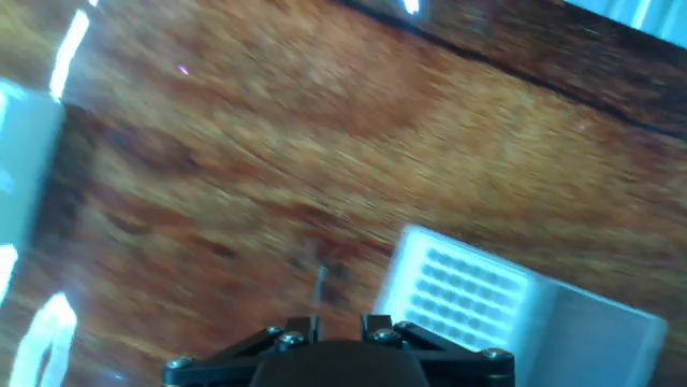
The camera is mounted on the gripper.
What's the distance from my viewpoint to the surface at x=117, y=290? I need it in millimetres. Approx. 379mm.
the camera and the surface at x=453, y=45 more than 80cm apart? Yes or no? No.
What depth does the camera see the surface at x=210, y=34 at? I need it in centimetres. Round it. Approx. 37cm.
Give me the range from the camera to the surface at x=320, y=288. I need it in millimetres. Approx. 375mm.
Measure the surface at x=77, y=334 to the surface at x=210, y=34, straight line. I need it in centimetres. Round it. Approx. 25cm.
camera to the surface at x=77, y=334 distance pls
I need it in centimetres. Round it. Approx. 38cm.
